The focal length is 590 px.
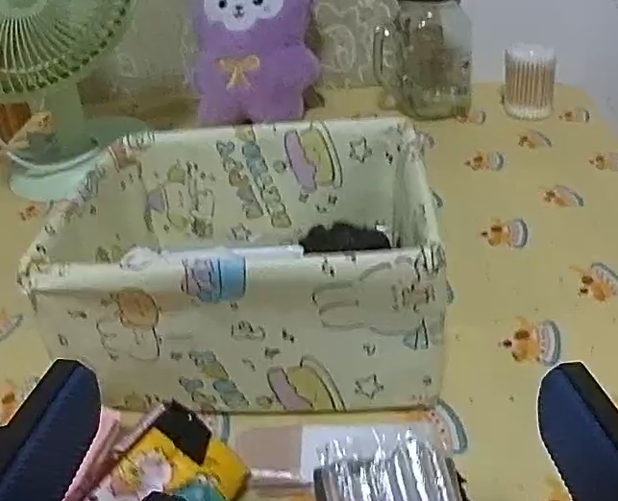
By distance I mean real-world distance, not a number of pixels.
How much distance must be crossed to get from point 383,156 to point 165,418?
0.212 metres

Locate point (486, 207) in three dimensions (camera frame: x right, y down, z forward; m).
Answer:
(0.139, -0.032, 0.448)

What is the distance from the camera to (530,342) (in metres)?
0.321

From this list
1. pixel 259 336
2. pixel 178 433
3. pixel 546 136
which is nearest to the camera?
pixel 178 433

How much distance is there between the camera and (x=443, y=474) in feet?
0.655

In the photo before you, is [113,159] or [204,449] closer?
[204,449]

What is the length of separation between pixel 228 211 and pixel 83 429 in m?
0.297

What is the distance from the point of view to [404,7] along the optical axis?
21.87 inches

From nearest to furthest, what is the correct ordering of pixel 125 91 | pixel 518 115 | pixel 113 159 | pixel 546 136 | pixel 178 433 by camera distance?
pixel 178 433, pixel 113 159, pixel 546 136, pixel 518 115, pixel 125 91

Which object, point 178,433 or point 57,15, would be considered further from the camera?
point 57,15

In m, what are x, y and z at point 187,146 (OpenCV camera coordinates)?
(-0.078, -0.067, 0.374)

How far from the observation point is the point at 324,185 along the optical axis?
38.0 centimetres

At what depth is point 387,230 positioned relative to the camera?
15.45 inches

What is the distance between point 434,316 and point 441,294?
0.038 ft

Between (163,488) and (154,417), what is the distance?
3.2cm

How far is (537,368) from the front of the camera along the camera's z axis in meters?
0.304

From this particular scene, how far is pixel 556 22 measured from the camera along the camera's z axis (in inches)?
25.36

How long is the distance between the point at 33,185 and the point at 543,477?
20.27 inches

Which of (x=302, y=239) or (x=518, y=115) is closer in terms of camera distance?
(x=302, y=239)

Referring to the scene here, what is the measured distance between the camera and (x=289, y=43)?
23.52 inches

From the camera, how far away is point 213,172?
381 mm

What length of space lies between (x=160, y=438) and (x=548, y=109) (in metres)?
0.528

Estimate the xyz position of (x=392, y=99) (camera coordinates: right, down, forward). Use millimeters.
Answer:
(97, -174, 664)
